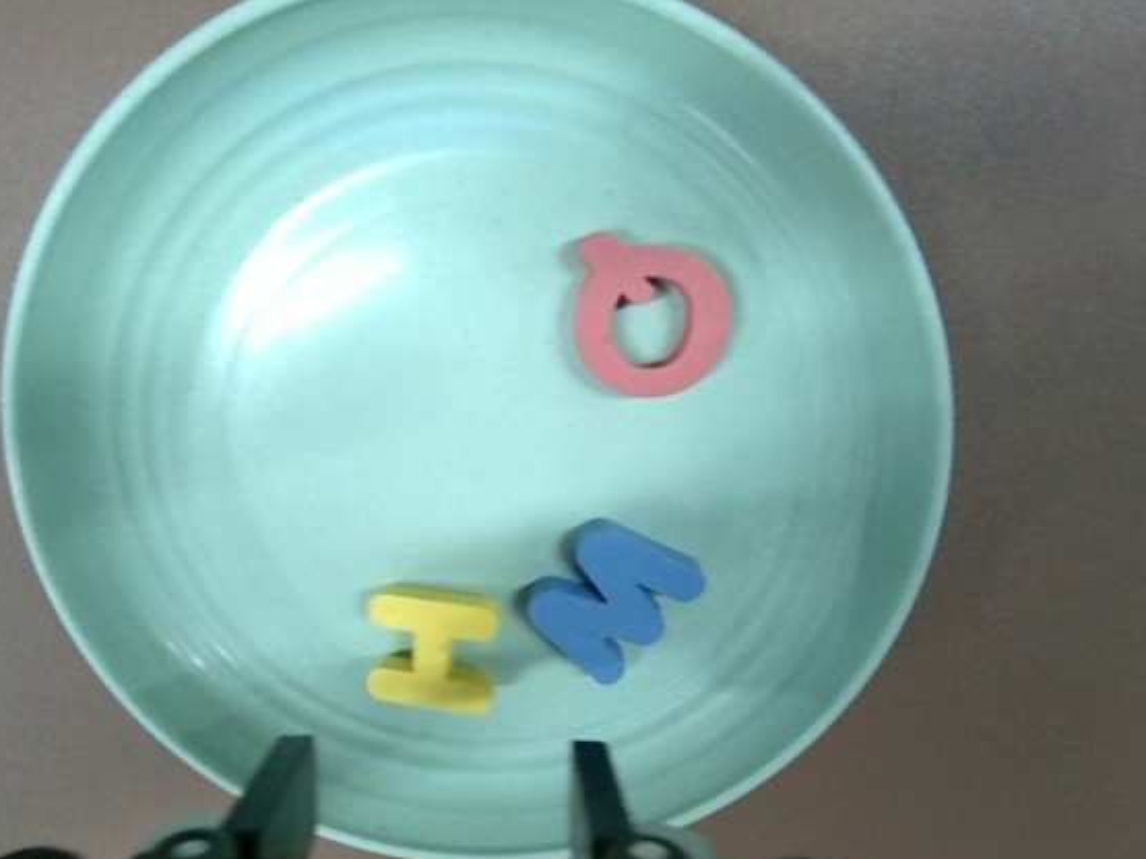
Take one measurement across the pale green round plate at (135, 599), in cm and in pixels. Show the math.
Real size ≈ 19.6 cm
Edges: (3, 431), (950, 431)
Size in the image = 950 − 3 = 947 px
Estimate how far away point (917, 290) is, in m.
0.15
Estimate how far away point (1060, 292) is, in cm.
17.3
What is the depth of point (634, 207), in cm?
16.9
